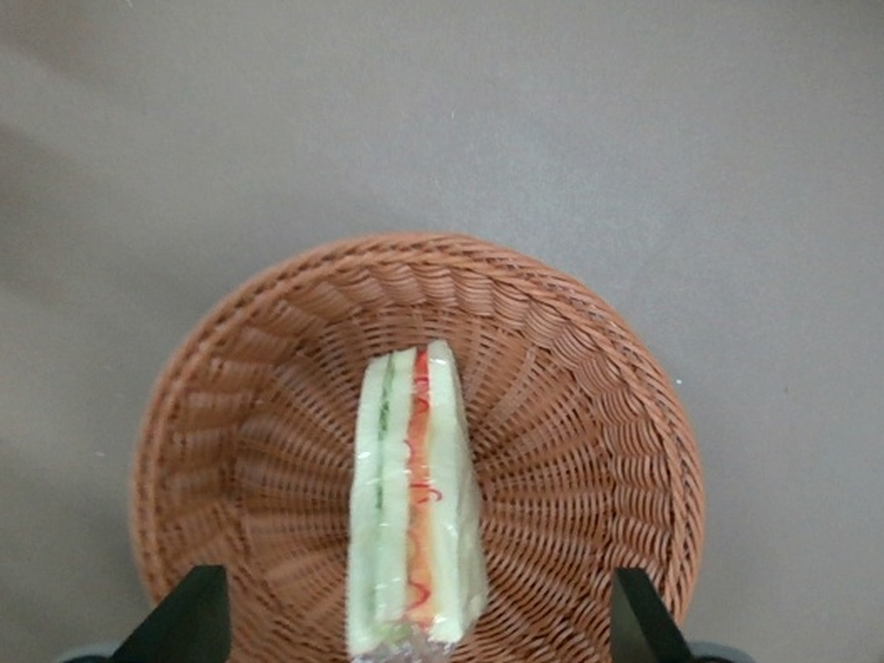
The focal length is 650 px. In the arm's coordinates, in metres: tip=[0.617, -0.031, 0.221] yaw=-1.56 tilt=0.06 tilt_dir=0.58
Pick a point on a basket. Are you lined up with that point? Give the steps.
Basket: pixel (601, 461)
Where the gripper would land: (454, 446)
Offset right in the image ≈ 0.080 m
Offset up in the image ≈ -0.025 m
Image right, in the arm's axes = (cos(yaw), sin(yaw)) = (cos(-1.56), sin(-1.56)) = (0.011, -1.000)
Image up, in the arm's axes = (-sin(yaw), cos(yaw)) = (1.000, 0.011)
Move = offset right × image right + offset up × image up = 0.080 × (0.011, -1.000) + (-0.025) × (1.000, 0.011) = (-0.024, -0.080) m
Goal = tip + move = (0.617, -0.031) + (-0.024, -0.080) = (0.593, -0.111) m
Distance to move = √((-0.024)² + (-0.080)²) = 0.084 m
Lined up (within 0.02 m)? 0.084 ≥ 0.02, so no
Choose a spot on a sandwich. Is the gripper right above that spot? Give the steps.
Sandwich: pixel (416, 511)
Where the gripper would land: (454, 446)
Offset right in the image ≈ -0.016 m
Offset up in the image ≈ -0.023 m
Image right, in the arm's axes = (cos(yaw), sin(yaw)) = (cos(-1.56), sin(-1.56)) = (0.011, -1.000)
Image up, in the arm's axes = (-sin(yaw), cos(yaw)) = (1.000, 0.011)
Move = offset right × image right + offset up × image up = -0.016 × (0.011, -1.000) + (-0.023) × (1.000, 0.011) = (-0.023, 0.016) m
Goal = tip + move = (0.617, -0.031) + (-0.023, 0.016) = (0.594, -0.015) m
Distance to move = √((-0.023)² + 0.016²) = 0.028 m
Lined up (within 0.02 m)? 0.028 ≥ 0.02, so no
